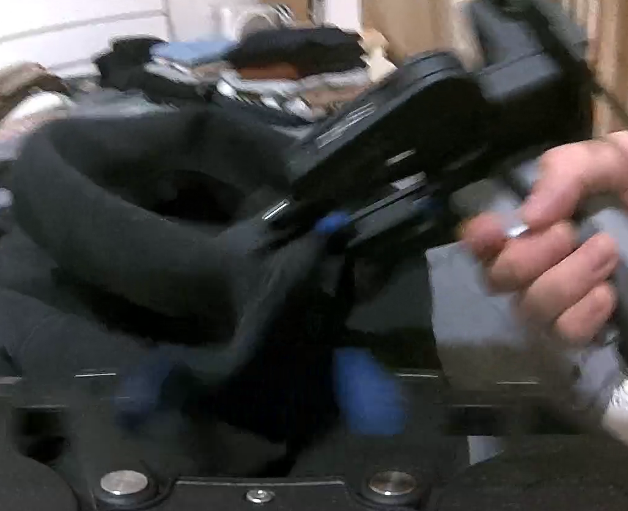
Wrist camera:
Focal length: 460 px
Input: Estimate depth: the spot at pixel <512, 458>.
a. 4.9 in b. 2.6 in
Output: b.
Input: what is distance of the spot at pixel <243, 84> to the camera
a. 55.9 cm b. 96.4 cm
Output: b.
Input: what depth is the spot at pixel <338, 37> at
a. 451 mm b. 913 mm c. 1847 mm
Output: b.
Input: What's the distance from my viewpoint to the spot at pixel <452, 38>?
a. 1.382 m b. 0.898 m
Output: a.
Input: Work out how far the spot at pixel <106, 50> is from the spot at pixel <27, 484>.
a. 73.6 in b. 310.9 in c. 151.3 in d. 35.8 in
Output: a.
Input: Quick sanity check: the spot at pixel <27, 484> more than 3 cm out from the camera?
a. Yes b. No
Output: a.
